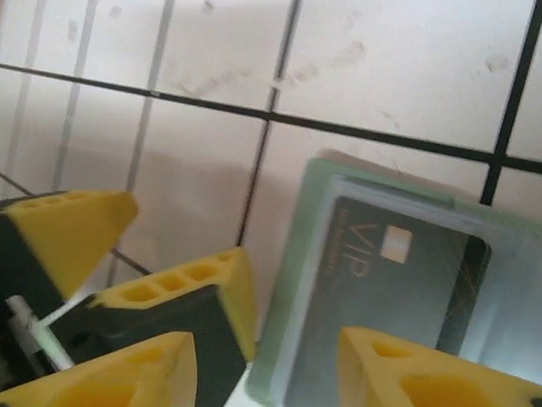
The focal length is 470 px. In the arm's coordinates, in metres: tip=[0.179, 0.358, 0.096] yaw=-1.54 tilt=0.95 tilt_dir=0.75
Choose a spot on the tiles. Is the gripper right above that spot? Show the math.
Tiles: pixel (231, 23)
Where the gripper would land: (429, 321)
Error right in the picture ≈ -0.091 m
Error up in the picture ≈ 0.142 m
Picture right, in the arm's axes = (cos(yaw), sin(yaw)) = (cos(-1.54), sin(-1.54)) = (0.031, -1.000)
Picture up, in the arm's axes = (-sin(yaw), cos(yaw)) = (1.000, 0.031)
Move = error right * picture right + error up * picture up = -0.091 * (0.031, -1.000) + 0.142 * (1.000, 0.031) = (0.139, 0.095) m
Goal = tip + move = (0.179, 0.358) + (0.139, 0.095) = (0.318, 0.453) m
Length of the move = sqrt(0.139^2 + 0.095^2) = 0.168 m
Lined up (within 0.02 m)? 0.168 >= 0.02, so no
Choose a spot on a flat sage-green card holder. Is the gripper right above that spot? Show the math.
Flat sage-green card holder: pixel (540, 248)
Where the gripper would land: (429, 321)
Error right in the picture ≈ 0.032 m
Error up in the picture ≈ 0.022 m
Picture right, in the arm's axes = (cos(yaw), sin(yaw)) = (cos(-1.54), sin(-1.54)) = (0.031, -1.000)
Picture up, in the arm's axes = (-sin(yaw), cos(yaw)) = (1.000, 0.031)
Move = error right * picture right + error up * picture up = 0.032 * (0.031, -1.000) + 0.022 * (1.000, 0.031) = (0.023, -0.031) m
Goal = tip + move = (0.179, 0.358) + (0.023, -0.031) = (0.202, 0.327) m
Length of the move = sqrt(0.023^2 + (-0.031)^2) = 0.039 m
Lined up (within 0.02 m)? 0.039 >= 0.02, so no
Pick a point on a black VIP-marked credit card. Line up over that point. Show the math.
Black VIP-marked credit card: pixel (386, 307)
Where the gripper would land: (429, 321)
Error right in the picture ≈ -0.015 m
Error up in the picture ≈ 0.004 m
Picture right, in the arm's axes = (cos(yaw), sin(yaw)) = (cos(-1.54), sin(-1.54)) = (0.031, -1.000)
Picture up, in the arm's axes = (-sin(yaw), cos(yaw)) = (1.000, 0.031)
Move = error right * picture right + error up * picture up = -0.015 * (0.031, -1.000) + 0.004 * (1.000, 0.031) = (0.004, 0.015) m
Goal = tip + move = (0.179, 0.358) + (0.004, 0.015) = (0.183, 0.373) m
Length of the move = sqrt(0.004^2 + 0.015^2) = 0.016 m
Lined up already (within 0.02 m)? 0.016 < 0.02, so yes
